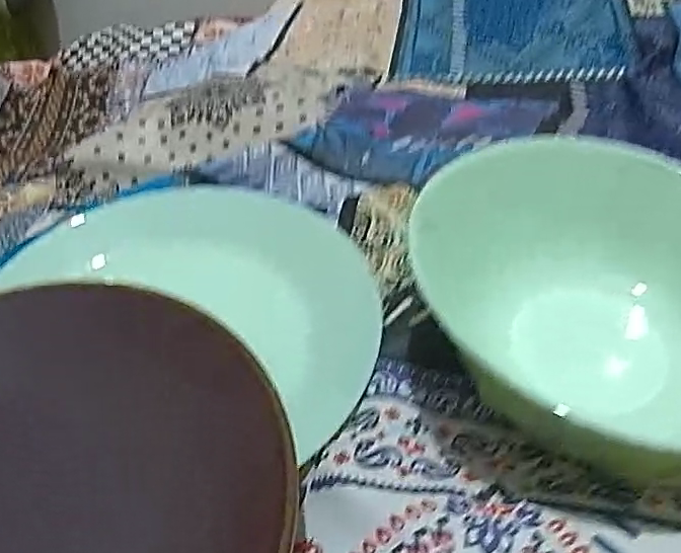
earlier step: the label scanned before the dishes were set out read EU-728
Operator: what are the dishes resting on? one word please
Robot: cloth
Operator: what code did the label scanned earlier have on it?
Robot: EU-728
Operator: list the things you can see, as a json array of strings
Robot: ["pale green bowl", "pale green plate", "dark round object", "patchwork cloth"]
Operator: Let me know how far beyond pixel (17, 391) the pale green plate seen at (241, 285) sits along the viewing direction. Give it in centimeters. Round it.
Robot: 8
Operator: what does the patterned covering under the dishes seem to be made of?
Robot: fabric
